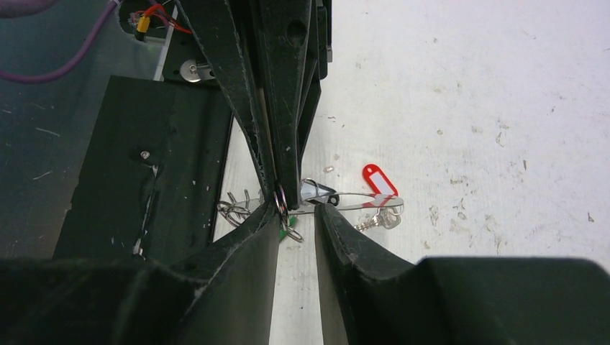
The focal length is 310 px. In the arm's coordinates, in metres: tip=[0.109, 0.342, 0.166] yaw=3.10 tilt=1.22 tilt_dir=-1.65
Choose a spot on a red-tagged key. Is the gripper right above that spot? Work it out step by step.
Red-tagged key: pixel (380, 183)
Going straight down, the gripper lands at: (296, 210)
Offset right in the image: about 0.106 m
Offset up in the image: about 0.068 m
Image right, in the arm's axes = (cos(yaw), sin(yaw)) = (cos(3.10), sin(3.10)) = (-0.999, 0.042)
Image up, in the arm's axes = (-sin(yaw), cos(yaw)) = (-0.042, -0.999)
Move = offset right * image right + offset up * image up = 0.106 * (-0.999, 0.042) + 0.068 * (-0.042, -0.999) = (-0.109, -0.063) m
Goal = tip + move = (0.109, 0.342) + (-0.109, -0.063) = (0.000, 0.279) m
Distance to move = sqrt((-0.109)^2 + (-0.063)^2) = 0.126 m
Lined up (within 0.02 m)? 0.126 >= 0.02, so no
